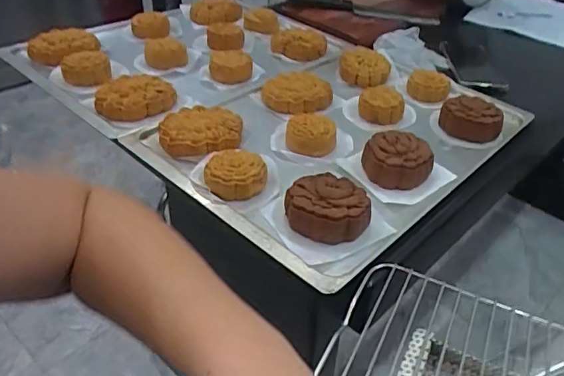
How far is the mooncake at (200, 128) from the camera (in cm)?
55.7
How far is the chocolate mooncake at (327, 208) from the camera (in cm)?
46.3
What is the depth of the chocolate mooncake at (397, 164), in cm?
53.9
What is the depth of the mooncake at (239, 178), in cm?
49.6
